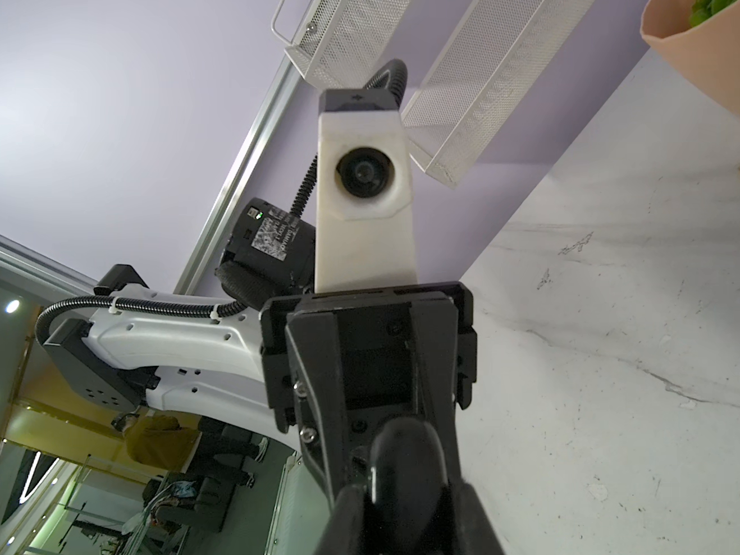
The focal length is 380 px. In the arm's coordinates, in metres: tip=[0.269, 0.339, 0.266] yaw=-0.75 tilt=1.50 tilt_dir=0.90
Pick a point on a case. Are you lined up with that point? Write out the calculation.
Case: pixel (406, 504)
Spot straight below the gripper: below the image
Error right in the image ≈ 0.010 m
Error up in the image ≈ -0.007 m, ignoring height (the point only appears above the landing spot because of the viewpoint)
Image right, in the arm's axes = (cos(yaw), sin(yaw)) = (cos(-0.75), sin(-0.75)) = (0.732, -0.682)
Image up, in the arm's axes = (-sin(yaw), cos(yaw)) = (0.682, 0.732)
Move = error right * image right + error up * image up = 0.010 * (0.732, -0.682) + (-0.007) * (0.682, 0.732) = (0.003, -0.012) m
Goal = tip + move = (0.269, 0.339) + (0.003, -0.012) = (0.272, 0.327) m
Distance to move = sqrt(0.003^2 + (-0.012)^2) = 0.012 m
Lined up (within 0.02 m)? 0.012 < 0.02, so yes
